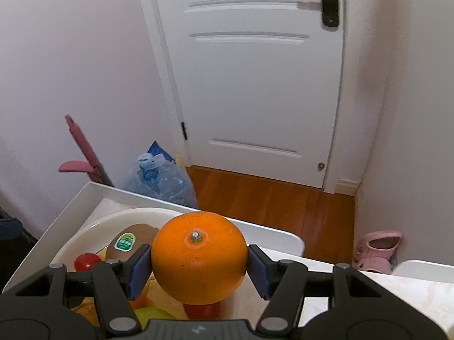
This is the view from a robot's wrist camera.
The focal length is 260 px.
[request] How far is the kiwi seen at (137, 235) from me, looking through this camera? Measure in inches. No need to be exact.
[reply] 9 inches
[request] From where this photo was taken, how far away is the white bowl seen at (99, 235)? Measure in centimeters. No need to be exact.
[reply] 26 centimeters
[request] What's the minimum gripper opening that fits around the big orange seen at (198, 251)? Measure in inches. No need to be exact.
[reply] 2 inches
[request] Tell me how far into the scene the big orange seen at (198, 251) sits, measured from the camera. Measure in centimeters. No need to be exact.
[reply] 11 centimeters
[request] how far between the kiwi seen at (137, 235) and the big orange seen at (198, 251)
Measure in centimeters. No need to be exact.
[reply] 14 centimeters
